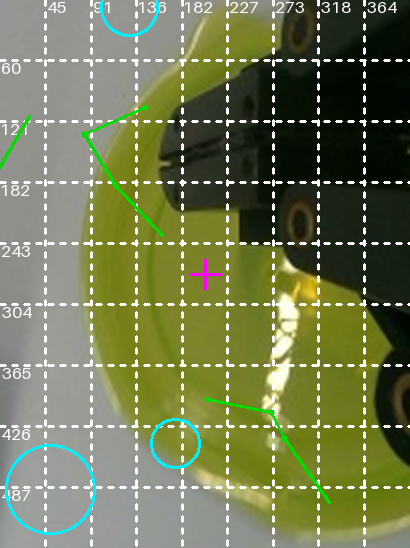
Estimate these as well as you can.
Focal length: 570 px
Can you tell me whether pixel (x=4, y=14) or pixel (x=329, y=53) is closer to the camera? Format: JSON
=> {"result": "pixel (x=329, y=53)"}
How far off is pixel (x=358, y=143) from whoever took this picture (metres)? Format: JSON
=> {"result_m": 0.078}
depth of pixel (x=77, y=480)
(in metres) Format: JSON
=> {"result_m": 0.244}
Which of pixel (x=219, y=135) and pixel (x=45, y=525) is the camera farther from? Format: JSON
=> {"result": "pixel (x=45, y=525)"}
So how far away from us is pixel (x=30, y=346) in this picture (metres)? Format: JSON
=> {"result_m": 0.248}
